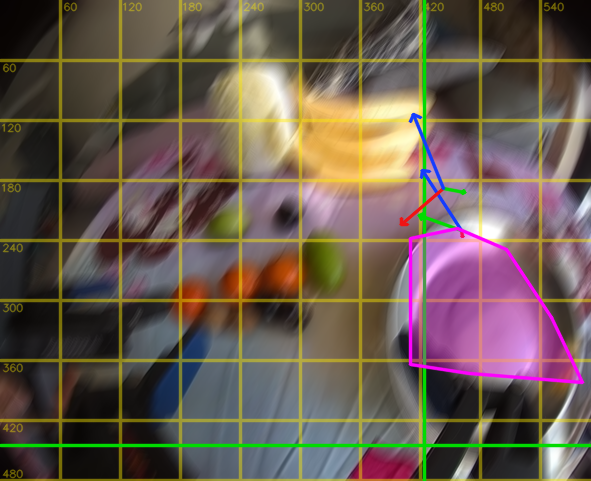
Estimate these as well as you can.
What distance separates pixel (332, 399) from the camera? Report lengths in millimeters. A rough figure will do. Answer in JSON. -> {"value_mm": 144}
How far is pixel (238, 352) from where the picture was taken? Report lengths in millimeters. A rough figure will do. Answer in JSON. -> {"value_mm": 180}
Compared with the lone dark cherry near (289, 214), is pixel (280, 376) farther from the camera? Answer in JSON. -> {"value": false}
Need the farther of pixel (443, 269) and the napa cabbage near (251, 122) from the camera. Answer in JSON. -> {"value": "napa cabbage near (251, 122)"}
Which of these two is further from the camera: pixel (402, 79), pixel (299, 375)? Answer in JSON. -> {"value": "pixel (402, 79)"}
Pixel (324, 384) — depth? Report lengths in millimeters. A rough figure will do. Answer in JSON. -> {"value_mm": 152}
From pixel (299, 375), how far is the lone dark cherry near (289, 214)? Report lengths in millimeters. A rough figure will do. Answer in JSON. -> {"value_mm": 160}
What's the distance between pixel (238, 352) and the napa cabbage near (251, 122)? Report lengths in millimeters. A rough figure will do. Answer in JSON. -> {"value_mm": 239}
